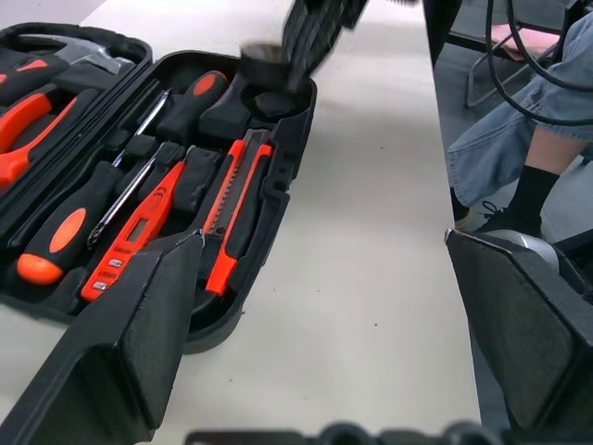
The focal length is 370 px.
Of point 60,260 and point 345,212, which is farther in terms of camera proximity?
point 345,212

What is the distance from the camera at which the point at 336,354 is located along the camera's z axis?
194 millimetres

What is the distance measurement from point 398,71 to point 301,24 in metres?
0.162

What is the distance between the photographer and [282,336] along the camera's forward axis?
0.197 meters

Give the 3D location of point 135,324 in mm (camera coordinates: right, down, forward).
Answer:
(-27, 17, 62)

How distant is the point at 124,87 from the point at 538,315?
30.1 cm

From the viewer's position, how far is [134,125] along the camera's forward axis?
27.0cm

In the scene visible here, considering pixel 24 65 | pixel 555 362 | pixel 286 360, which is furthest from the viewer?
pixel 24 65

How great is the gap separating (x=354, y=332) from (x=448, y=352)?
0.052 metres

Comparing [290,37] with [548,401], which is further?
[290,37]

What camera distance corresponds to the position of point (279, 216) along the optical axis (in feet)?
0.702

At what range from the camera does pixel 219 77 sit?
30.1 centimetres

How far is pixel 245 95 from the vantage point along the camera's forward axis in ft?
0.966

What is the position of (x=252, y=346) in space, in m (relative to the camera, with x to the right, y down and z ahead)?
(-0.023, 0.065, 0.193)

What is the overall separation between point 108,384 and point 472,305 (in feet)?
0.264

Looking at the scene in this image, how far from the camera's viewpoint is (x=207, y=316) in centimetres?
18.8

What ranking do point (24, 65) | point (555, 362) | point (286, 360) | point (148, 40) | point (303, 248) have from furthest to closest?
point (148, 40)
point (24, 65)
point (303, 248)
point (286, 360)
point (555, 362)

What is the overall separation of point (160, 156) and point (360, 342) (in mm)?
173

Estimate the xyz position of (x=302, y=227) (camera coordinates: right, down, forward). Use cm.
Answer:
(0.4, 0.3, 24.3)

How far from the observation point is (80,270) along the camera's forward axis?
19.1 centimetres

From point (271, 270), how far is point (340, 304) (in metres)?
0.046

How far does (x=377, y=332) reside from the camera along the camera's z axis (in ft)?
0.666

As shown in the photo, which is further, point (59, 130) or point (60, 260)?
point (59, 130)
